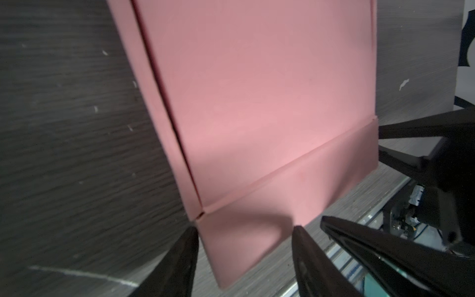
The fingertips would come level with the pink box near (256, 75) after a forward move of 0.6 inches.
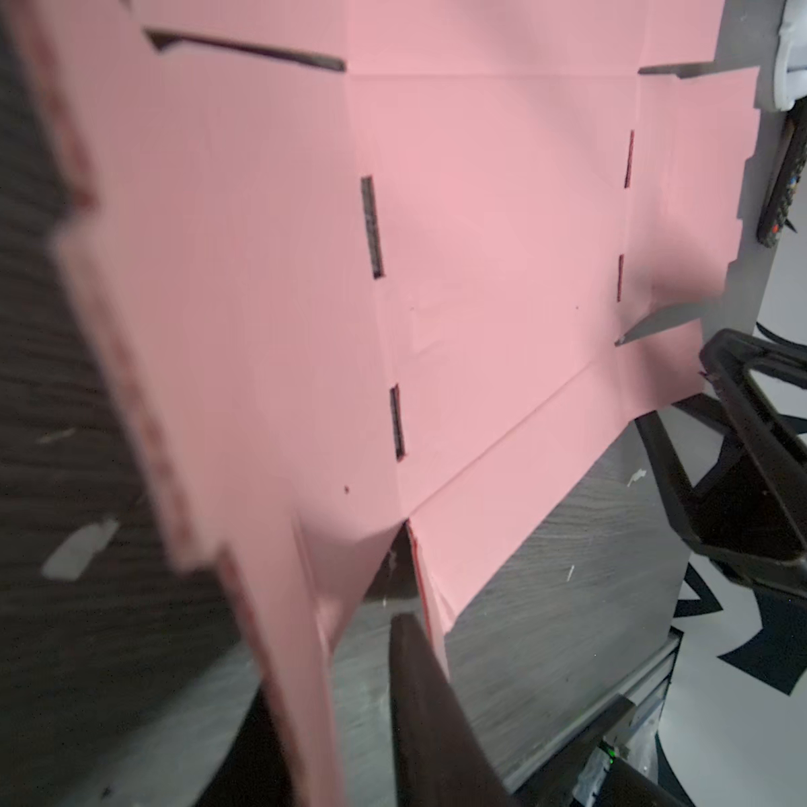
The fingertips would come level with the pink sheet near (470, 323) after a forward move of 2.0 inches.
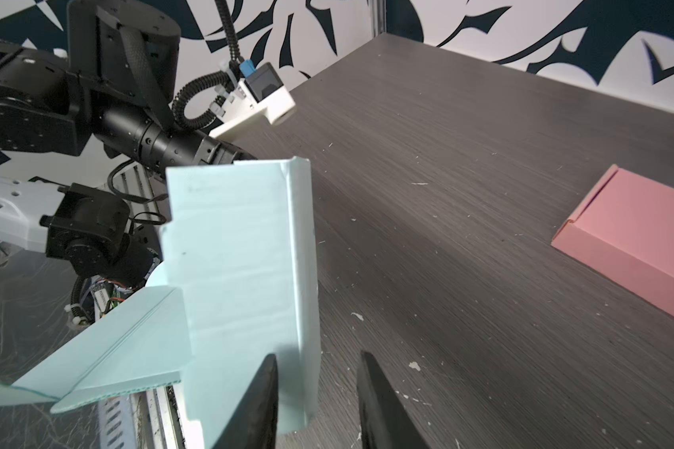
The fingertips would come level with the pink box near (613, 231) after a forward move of 6.8 inches.
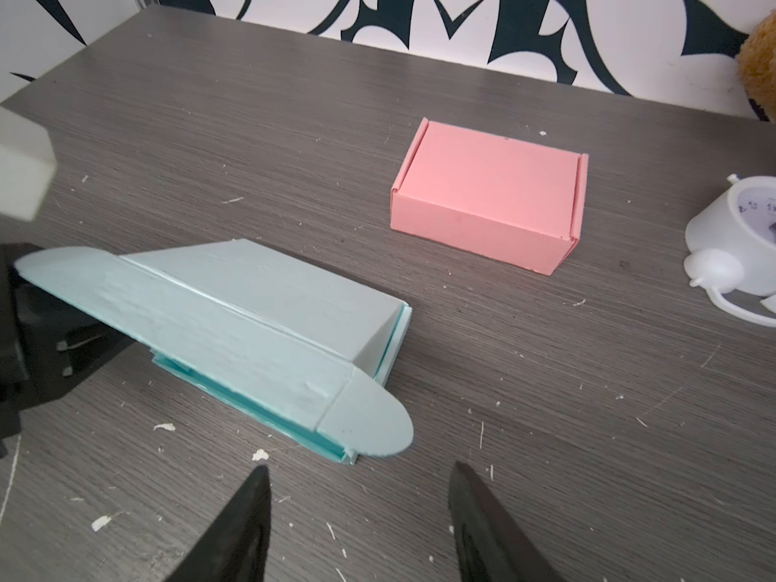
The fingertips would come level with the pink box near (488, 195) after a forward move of 8.5 inches.
